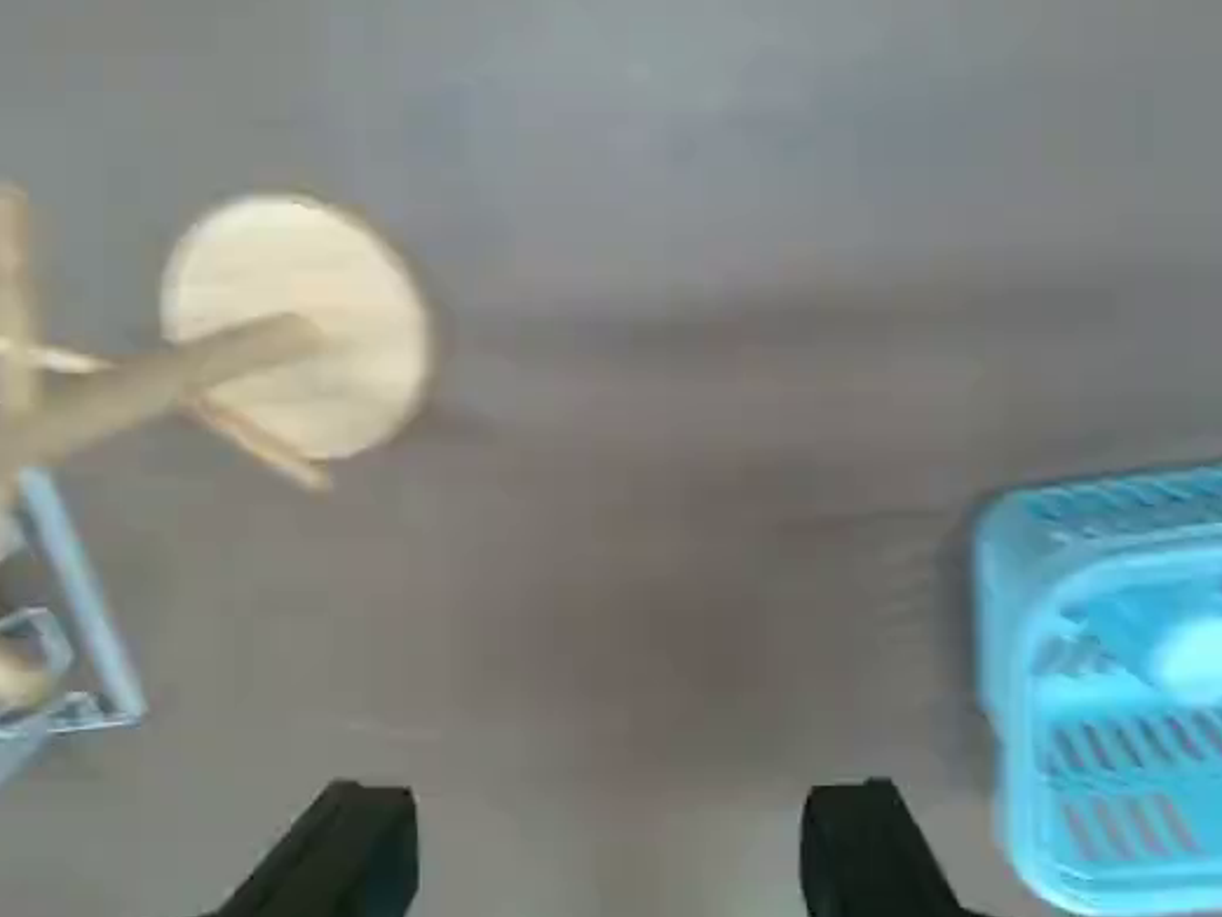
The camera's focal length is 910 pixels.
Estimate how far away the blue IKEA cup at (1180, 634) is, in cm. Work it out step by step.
Actual size: about 5.9 cm
Edge pixels: (1142, 678), (1217, 594)
Size in the image = sqrt((1217 - 1142)^2 + (678 - 594)^2) = 113 px
Depth = focal length * actual size / size in the image = 910 * 5.9 / 113 = 47.5 cm
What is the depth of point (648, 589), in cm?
56.8
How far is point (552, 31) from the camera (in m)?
0.458
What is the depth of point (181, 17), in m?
0.464
